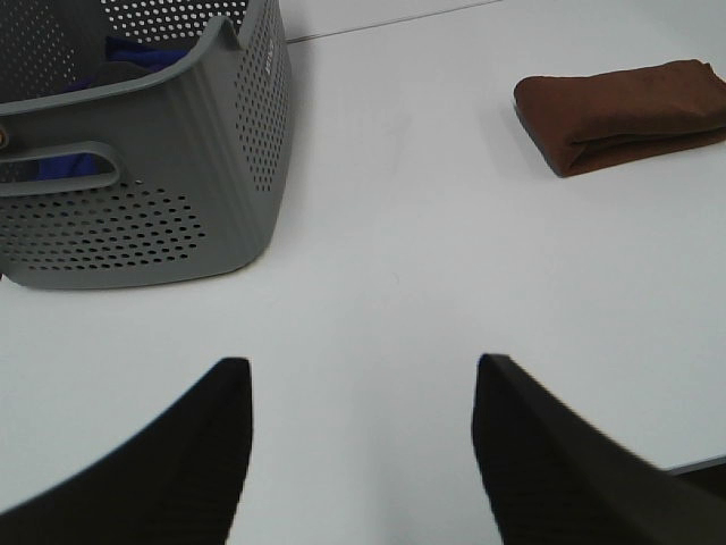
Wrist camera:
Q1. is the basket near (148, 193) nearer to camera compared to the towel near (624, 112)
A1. Yes

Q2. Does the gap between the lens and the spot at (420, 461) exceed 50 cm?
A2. No

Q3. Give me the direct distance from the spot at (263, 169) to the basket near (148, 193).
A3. 10.5 cm

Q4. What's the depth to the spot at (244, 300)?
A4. 45.3 cm

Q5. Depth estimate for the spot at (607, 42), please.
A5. 61.9 cm

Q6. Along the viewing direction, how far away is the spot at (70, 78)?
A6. 59.4 cm

